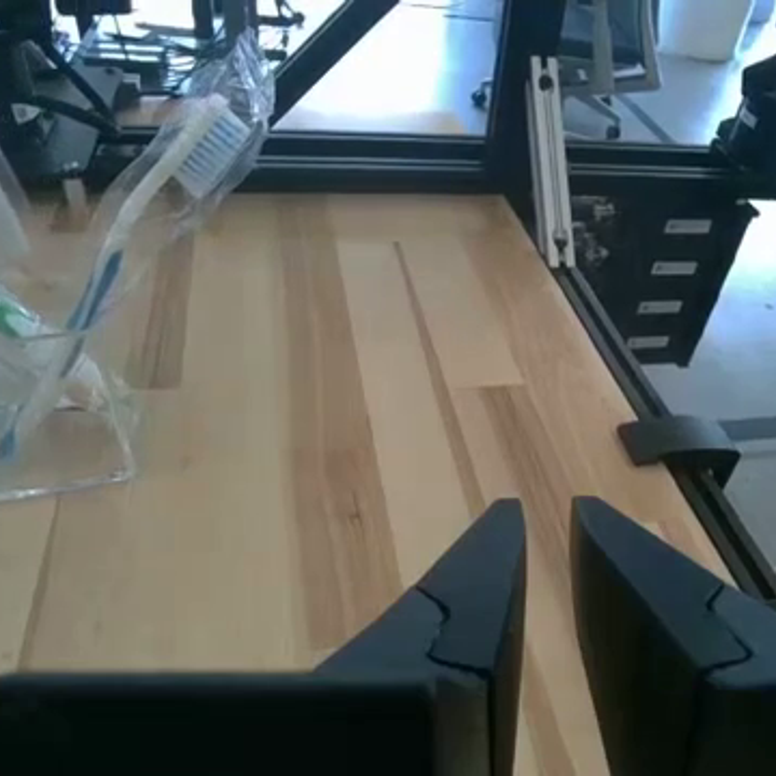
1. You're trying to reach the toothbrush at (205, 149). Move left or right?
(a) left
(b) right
a
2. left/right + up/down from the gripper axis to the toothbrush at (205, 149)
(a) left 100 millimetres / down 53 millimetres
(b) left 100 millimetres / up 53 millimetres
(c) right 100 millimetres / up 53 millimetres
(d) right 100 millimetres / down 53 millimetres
b
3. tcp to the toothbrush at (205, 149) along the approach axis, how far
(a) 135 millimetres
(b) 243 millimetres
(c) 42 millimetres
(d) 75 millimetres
a
